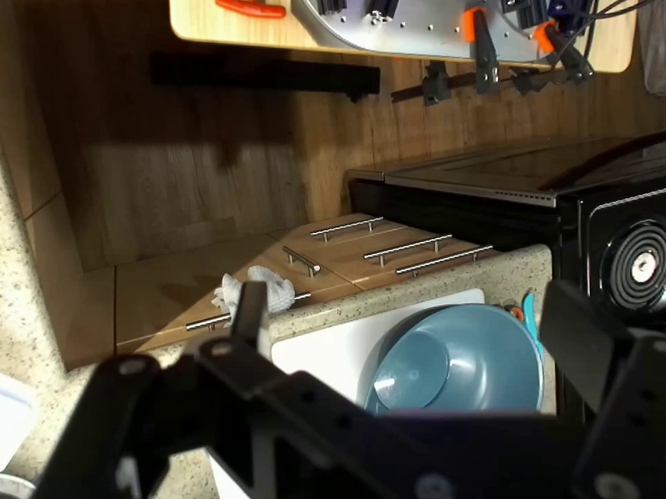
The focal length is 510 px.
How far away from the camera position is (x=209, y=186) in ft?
4.872

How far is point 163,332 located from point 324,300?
0.854 feet

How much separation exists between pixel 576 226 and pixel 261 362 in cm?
84.7

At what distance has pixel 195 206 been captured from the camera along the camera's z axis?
4.850 feet

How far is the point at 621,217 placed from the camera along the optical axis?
2.839ft

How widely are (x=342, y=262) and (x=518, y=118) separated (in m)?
1.161

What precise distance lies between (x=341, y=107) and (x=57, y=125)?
812 mm

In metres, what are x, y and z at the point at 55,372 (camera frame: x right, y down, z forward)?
(-0.345, 0.153, 0.617)

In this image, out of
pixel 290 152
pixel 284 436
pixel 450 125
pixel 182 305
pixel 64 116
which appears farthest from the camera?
pixel 450 125

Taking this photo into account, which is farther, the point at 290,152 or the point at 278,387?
the point at 290,152

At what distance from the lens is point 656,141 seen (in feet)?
3.289

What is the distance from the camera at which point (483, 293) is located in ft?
2.813

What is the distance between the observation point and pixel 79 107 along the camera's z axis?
51.26 inches

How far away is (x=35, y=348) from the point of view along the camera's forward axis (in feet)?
1.977

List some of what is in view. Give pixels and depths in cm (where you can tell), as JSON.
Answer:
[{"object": "white board", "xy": [316, 346], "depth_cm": 74.5}, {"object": "turquoise-handled utensil", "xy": [530, 316]}, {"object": "deep blue bowl", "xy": [475, 361], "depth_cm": 81.1}]

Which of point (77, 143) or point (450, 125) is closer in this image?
point (77, 143)

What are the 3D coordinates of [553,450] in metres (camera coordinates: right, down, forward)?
(0.038, 0.035, 0.089)

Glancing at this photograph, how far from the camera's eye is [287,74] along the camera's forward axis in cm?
144.6
